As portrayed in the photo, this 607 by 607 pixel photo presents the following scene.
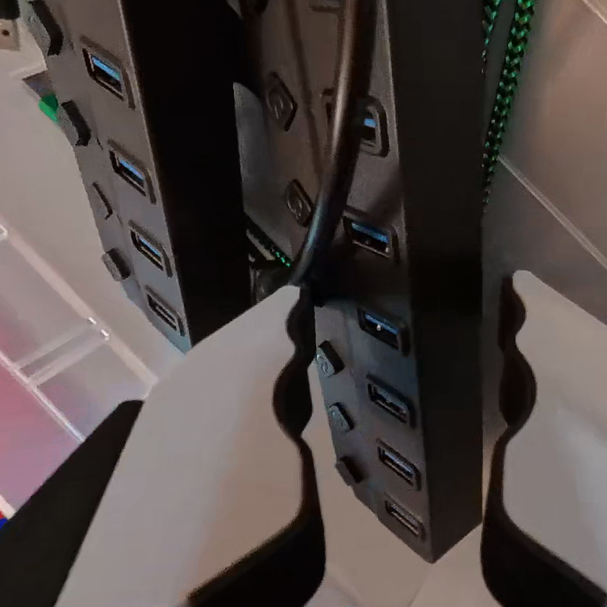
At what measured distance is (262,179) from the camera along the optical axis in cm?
14.7

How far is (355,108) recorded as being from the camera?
3.81 inches

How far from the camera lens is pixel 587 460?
0.075 metres

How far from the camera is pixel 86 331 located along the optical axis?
199 mm

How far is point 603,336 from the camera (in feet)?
0.323

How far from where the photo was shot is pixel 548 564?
0.204 feet

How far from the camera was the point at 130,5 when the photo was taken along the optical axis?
110 mm

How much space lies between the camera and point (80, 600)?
0.068 m
